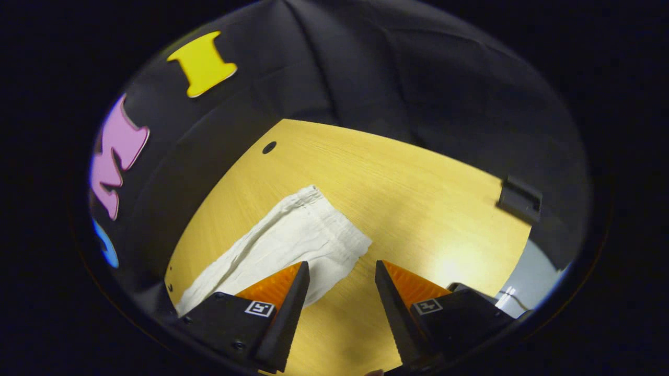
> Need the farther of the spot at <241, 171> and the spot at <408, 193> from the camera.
The spot at <241, 171>.
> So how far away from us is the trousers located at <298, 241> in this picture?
222 mm.
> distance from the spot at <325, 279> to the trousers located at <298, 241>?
74 mm.
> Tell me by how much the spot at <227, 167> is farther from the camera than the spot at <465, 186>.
285 mm.
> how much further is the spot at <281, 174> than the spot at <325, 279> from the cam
179 mm.
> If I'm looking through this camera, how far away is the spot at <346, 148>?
335 mm.
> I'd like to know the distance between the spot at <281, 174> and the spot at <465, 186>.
350 mm.
